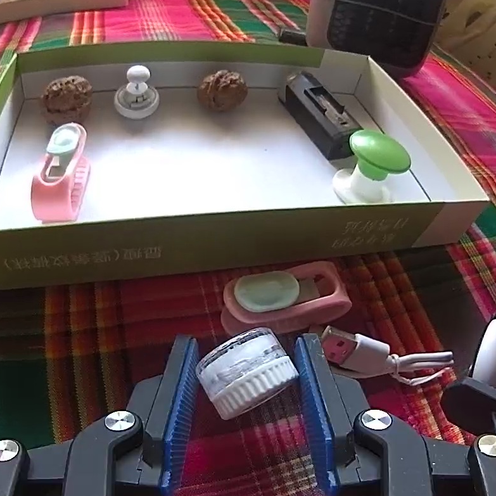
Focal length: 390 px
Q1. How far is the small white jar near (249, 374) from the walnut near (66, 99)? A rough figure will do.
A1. 0.16 meters

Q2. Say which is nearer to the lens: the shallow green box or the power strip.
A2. the shallow green box

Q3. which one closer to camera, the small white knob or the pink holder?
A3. the pink holder

